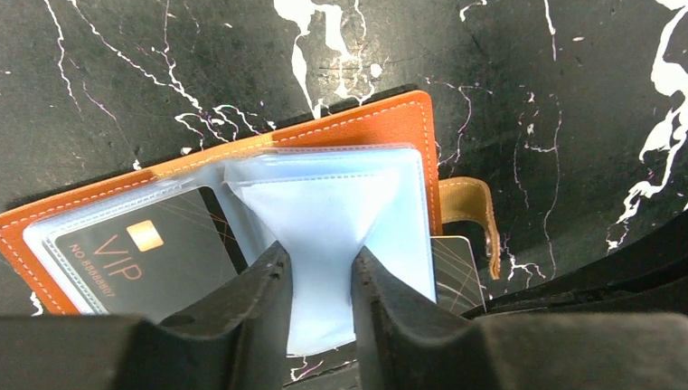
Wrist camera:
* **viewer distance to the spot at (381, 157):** 12.9cm
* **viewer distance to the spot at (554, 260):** 20.7cm
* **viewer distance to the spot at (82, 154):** 12.7cm
